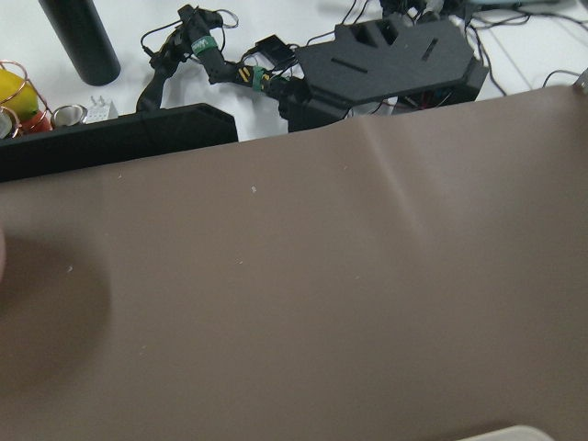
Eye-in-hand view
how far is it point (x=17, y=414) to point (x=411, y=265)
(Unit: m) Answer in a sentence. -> It's about 0.404 m.
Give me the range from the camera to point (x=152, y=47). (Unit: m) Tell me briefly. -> 0.770 m.
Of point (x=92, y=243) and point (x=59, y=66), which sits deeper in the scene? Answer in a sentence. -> I think point (x=59, y=66).
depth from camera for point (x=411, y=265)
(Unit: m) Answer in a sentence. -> I'd say 0.460 m.
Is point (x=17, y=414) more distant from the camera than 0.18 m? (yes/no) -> Yes
